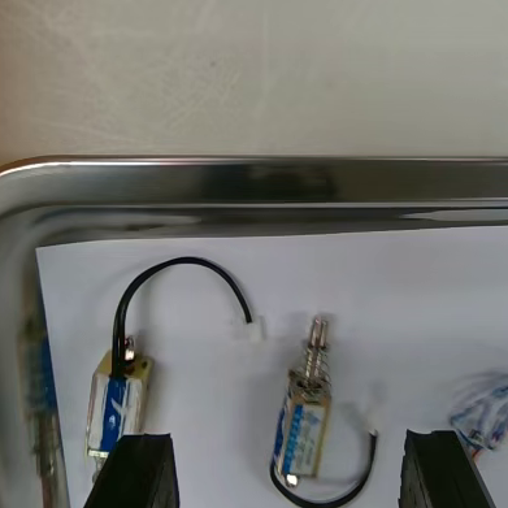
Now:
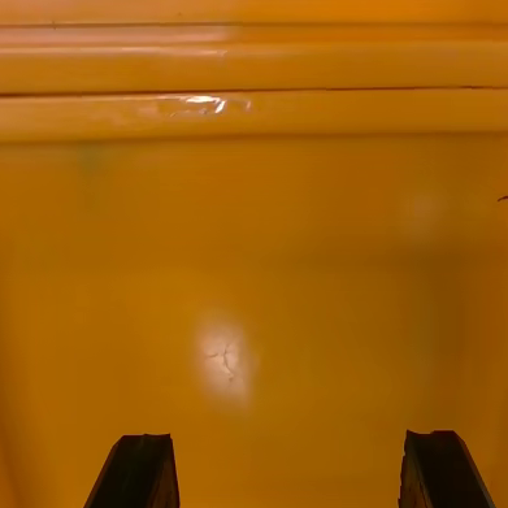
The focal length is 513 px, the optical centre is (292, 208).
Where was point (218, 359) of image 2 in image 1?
out of view
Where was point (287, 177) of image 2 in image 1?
out of view
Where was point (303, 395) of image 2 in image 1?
out of view
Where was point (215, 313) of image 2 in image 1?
out of view
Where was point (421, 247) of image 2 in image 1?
out of view
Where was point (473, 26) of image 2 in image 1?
out of view
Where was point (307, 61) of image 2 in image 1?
out of view
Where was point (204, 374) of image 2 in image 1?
out of view
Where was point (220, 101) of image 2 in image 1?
out of view
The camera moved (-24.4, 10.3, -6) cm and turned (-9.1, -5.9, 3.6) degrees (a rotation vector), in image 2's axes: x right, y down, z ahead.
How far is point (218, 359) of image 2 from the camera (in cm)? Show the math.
In image 1: out of view, so can't triangulate
Depth ≈ 28.1 cm
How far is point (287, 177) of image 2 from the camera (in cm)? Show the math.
In image 1: out of view, so can't triangulate
Depth ≈ 24.7 cm
